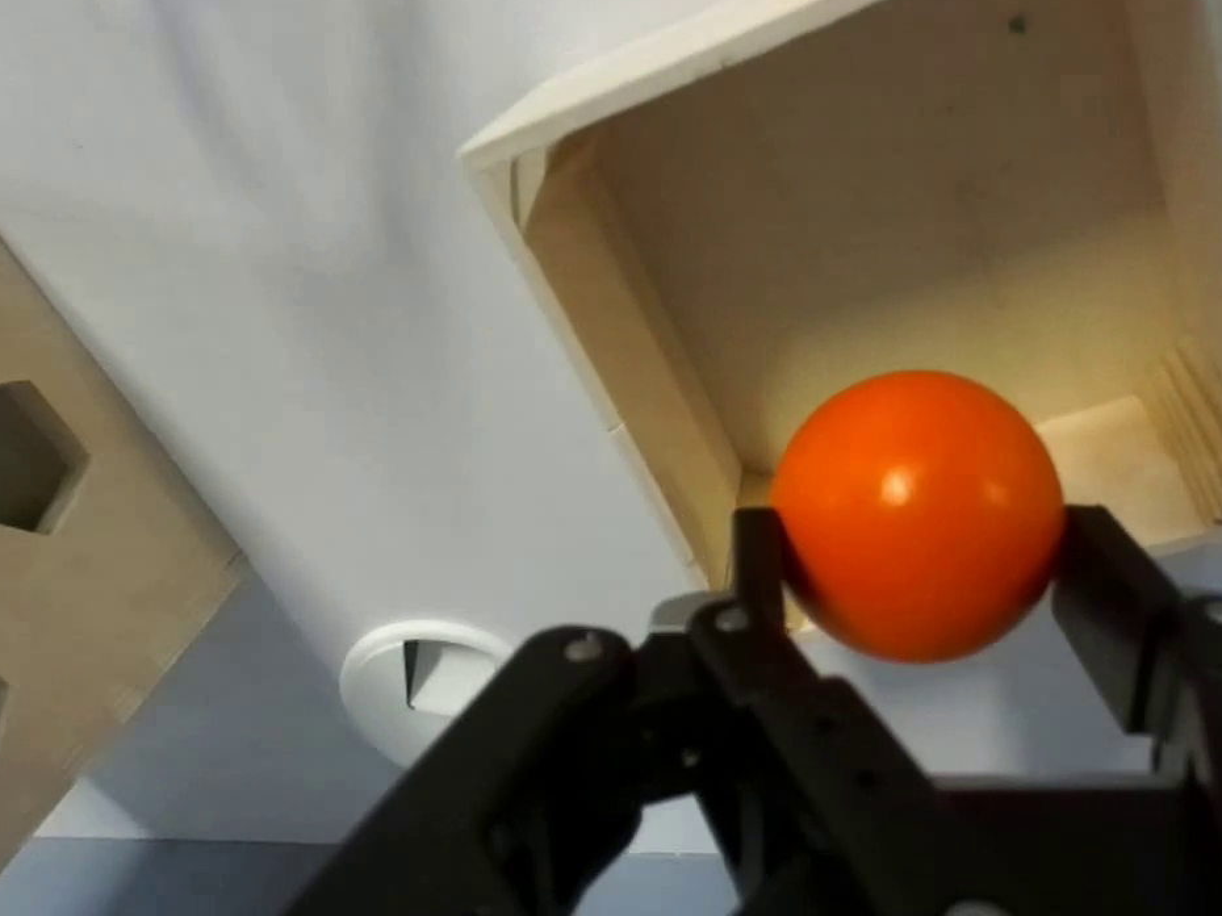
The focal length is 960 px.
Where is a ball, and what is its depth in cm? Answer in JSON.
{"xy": [915, 513], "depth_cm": 15.1}
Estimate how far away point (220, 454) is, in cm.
29.2
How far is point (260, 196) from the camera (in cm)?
24.6
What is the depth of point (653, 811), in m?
0.37
